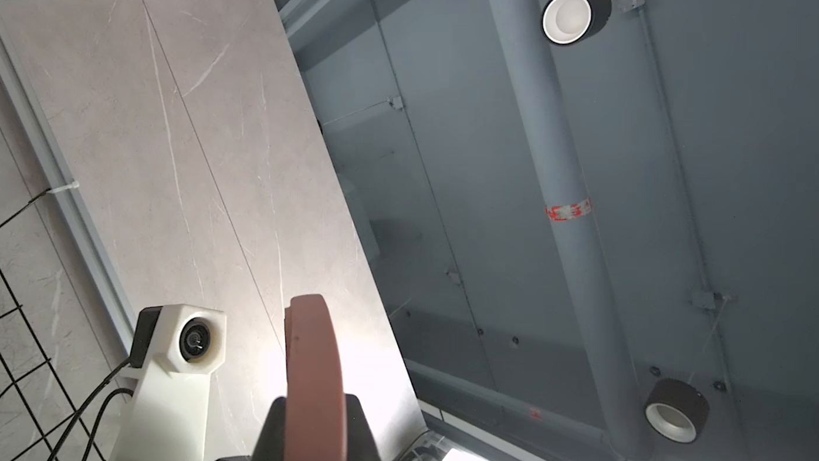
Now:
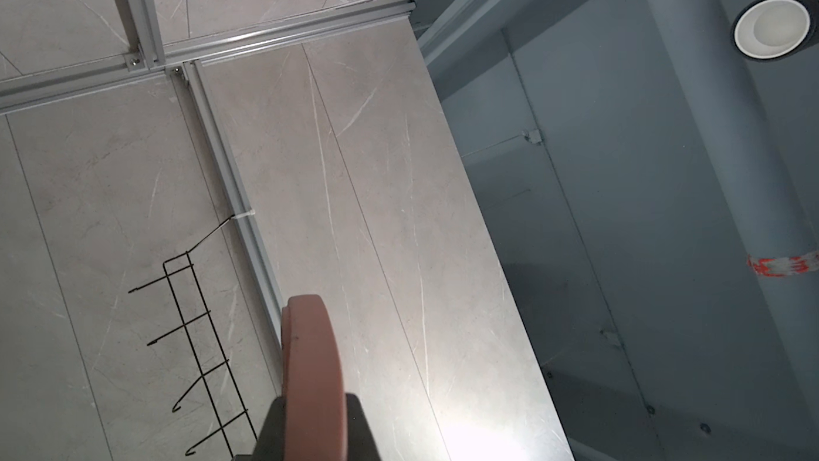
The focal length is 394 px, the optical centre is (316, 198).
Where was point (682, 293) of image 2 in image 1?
[503, 236]
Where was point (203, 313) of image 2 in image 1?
[13, 308]
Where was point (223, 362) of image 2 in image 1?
[43, 362]
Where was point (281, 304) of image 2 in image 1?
[118, 287]
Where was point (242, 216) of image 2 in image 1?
[62, 189]
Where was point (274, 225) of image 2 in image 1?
[107, 198]
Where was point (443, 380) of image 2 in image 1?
hidden
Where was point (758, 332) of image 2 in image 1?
[550, 263]
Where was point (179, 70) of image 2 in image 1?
out of view
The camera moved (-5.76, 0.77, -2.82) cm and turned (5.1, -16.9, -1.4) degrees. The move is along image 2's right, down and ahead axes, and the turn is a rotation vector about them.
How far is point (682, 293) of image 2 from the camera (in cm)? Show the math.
In image 1: (503, 236)
Lens distortion: small
Without the rotation = (503, 236) rotated by (-5.1, 16.9, 1.4) degrees = (677, 292)
Disparity in x = 677 - 682 = -5 px, too small to triangulate
Depth by eye ≈ 244.1 cm
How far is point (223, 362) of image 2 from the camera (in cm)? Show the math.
In image 1: (43, 362)
Lens distortion: small, but non-square pixels can throw off triangulation
Depth by eye ≈ 63.9 cm
